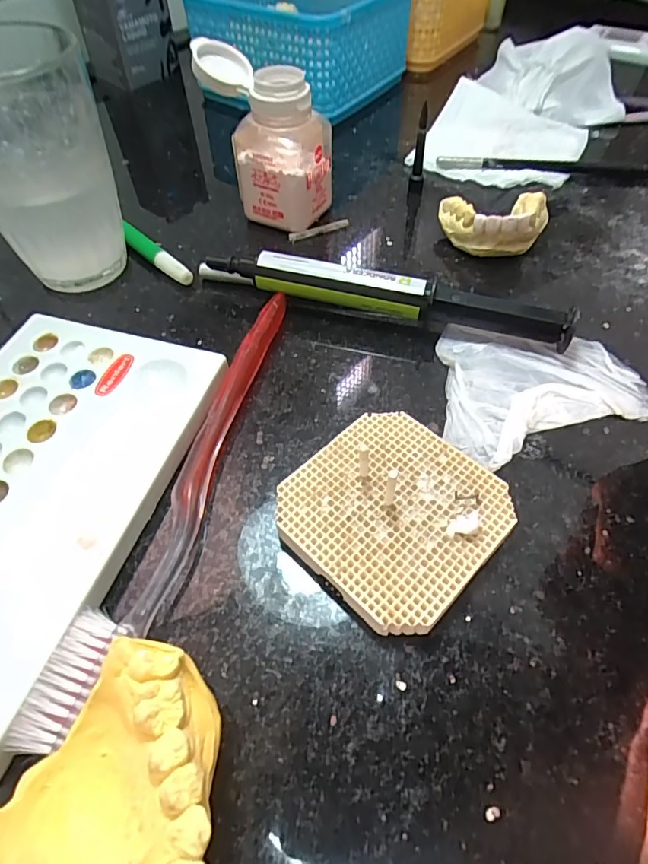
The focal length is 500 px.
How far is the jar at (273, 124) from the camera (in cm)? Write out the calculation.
Edge pixels: (218, 40), (289, 233)
Actual size across the line of sight ≈ 10.9 cm
Size in pixels = √((289 − 218)² + (233 − 40)²) = 206 px
Depth = focal length × actual size / size in pixels = 500 × 10.9 / 206 = 26.5 cm
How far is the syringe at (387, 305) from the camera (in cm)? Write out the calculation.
Edge pixels: (206, 259), (571, 338)
Actual size across the line of sight ≈ 17.0 cm
Size in pixels = √((571 − 206)² + (338 − 259)²) = 373 px
Depth = focal length × actual size / size in pixels = 500 × 17.0 / 373 = 22.8 cm
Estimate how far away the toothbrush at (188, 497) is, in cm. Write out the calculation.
Edge pixels: (284, 305), (9, 755)
Actual size across the line of sight ≈ 19.0 cm
Size in pixels = √((284 − 9)² + (755 − 305)²) = 527 px
Depth = focal length × actual size / size in pixels = 500 × 19.0 / 527 = 18.0 cm
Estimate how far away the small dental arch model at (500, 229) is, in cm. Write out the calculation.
Edge pixels: (440, 225), (548, 219)
Actual size across the line of sight ≈ 5.7 cm
Size in pixels = √((548 − 440)² + (225 − 219)²) = 108 px
Depth = focal length × actual size / size in pixels = 500 × 5.7 / 108 = 26.4 cm
